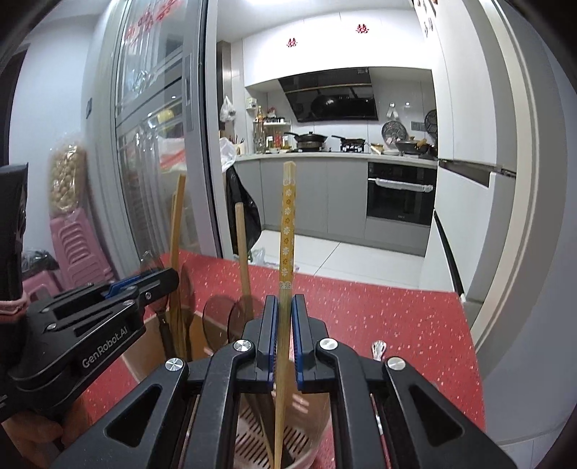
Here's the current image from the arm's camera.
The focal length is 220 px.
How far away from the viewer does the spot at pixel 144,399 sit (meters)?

approximately 0.048 m

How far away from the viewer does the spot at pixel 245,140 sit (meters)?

approximately 2.182 m

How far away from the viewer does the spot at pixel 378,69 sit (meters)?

approximately 1.280 m

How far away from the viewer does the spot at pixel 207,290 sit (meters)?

approximately 0.427 m

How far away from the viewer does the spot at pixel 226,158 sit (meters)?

approximately 0.771 m

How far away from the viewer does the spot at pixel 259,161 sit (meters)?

approximately 2.033 m

